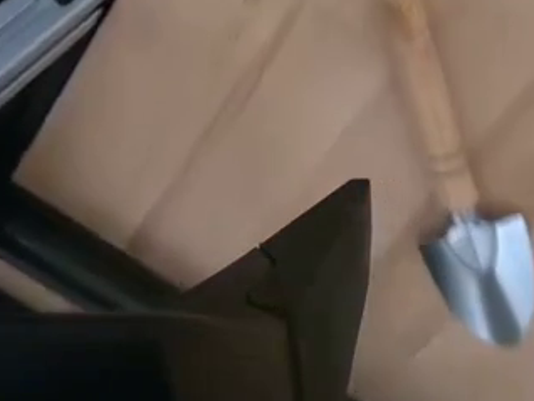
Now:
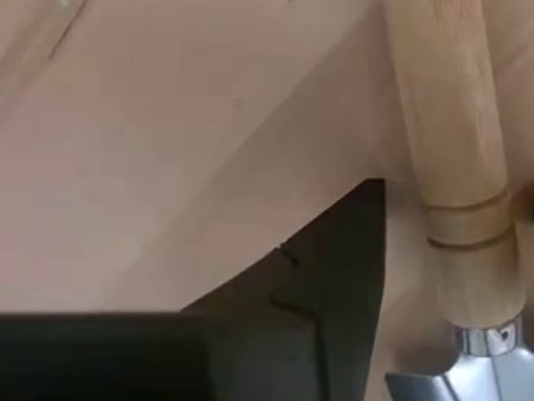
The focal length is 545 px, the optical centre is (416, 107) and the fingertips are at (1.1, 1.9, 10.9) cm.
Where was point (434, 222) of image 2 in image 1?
[432, 160]
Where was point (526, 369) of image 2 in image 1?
[484, 230]
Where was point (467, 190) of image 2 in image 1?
[445, 144]
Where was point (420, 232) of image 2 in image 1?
[427, 167]
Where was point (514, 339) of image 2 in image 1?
[475, 213]
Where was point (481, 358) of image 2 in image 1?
[461, 225]
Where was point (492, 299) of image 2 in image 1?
[462, 195]
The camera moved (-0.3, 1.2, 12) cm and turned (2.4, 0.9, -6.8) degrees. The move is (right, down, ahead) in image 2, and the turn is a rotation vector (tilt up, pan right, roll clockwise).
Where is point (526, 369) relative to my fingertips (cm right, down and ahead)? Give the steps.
Same point in image 1: (484, 230)
Lens distortion: small
Without the rotation = (484, 230) rotated by (-2.4, -0.9, 6.8) degrees = (459, 261)
Shift in y = 261 - 369 = -108 px
Pixels from centre = 261 - 107 = 154 px
Depth = (focal length * move down - pixels from centre * move ahead) / shift = (545 * 1.2 - 154 * 12) / (-108) = (654 - 1848) / (-108) = -1194 / (-108) = 11.1 cm
Right of the camera = (x - centre x) * depth / focal length = (526 - 416) * 11.1 / 545 = 2.2 cm
Down from the camera = (y - centre y) * depth / focal length = (369 - 107) * 11.1 / 545 = 5.3 cm
Offset = (right, down, depth) - fingertips = (2.2, 5.3, 11.1) - (1.1, 1.9, 10.9) = (1.1, 3.4, 0.2) cm
Between the fingers? no
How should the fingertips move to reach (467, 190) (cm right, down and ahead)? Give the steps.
Same point in image 1: (445, 144)
Lens distortion: small
Without the rotation = (445, 144) rotated by (-2.4, -0.9, 6.8) degrees = (431, 170)
Shift in x = 431 - 467 = -36 px
Pixels from centre = 431 - 416 = 15 px
Depth = (focal length * move right - pixels from centre * move ahead) / shift = (545 * (-0.3) - 15 * 12) / (-36) = (-163.5 - 180) / (-36) = -343.5 / (-36) = 9.5 cm
Right of the camera = (x - centre x) * depth / focal length = (467 - 416) * 9.5 / 545 = 0.9 cm
Down from the camera = (y - centre y) * depth / focal length = (190 - 107) * 9.5 / 545 = 1.4 cm
Offset = (right, down, depth) - fingertips = (0.9, 1.4, 9.5) - (1.1, 1.9, 10.9) = (-0.2, -0.5, -1.4) cm
Between the fingers? yes
